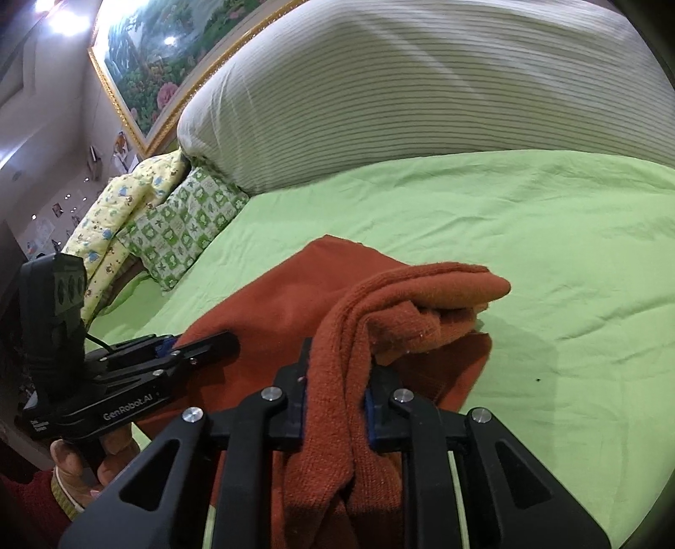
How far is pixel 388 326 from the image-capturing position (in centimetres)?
10.4

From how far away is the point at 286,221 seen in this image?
44.5cm

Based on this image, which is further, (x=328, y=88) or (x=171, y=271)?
(x=171, y=271)

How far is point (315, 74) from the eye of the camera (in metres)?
0.300

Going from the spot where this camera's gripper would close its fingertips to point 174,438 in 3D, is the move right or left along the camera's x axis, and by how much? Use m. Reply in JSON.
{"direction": "left", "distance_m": 0.049}

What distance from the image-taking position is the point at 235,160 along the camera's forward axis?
51.2 centimetres

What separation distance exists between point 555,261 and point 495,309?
0.287 ft

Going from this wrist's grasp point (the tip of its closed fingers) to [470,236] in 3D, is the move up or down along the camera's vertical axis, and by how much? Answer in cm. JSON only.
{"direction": "up", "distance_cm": 8.4}

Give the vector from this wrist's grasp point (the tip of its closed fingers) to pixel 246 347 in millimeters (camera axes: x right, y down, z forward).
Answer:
(-60, 9, 32)

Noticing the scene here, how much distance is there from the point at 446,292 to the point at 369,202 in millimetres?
282

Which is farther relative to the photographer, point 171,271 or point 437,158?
point 171,271

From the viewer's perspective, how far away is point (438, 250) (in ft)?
0.888

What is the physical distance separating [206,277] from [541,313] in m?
0.537

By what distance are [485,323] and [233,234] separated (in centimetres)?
48.7

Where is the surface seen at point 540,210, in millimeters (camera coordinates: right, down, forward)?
(241, -80, 223)

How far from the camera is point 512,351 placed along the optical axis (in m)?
0.169

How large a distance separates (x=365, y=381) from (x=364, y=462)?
0.032 m

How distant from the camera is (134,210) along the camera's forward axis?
491 millimetres

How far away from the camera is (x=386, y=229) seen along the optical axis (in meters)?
0.325

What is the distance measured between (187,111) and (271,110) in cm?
29.9

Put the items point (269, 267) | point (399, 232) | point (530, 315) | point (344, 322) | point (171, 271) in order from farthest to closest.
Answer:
point (171, 271) > point (269, 267) > point (399, 232) > point (530, 315) > point (344, 322)

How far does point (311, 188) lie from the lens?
1.505ft

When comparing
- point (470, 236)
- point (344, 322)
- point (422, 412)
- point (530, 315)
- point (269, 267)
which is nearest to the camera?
point (422, 412)

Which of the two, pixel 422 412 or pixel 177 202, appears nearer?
pixel 422 412

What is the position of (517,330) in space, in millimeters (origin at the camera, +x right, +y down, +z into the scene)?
(156, 44, 177)

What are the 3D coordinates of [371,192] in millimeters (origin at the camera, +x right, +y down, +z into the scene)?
(57, -132, 378)

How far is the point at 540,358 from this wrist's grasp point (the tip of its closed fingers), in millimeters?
167
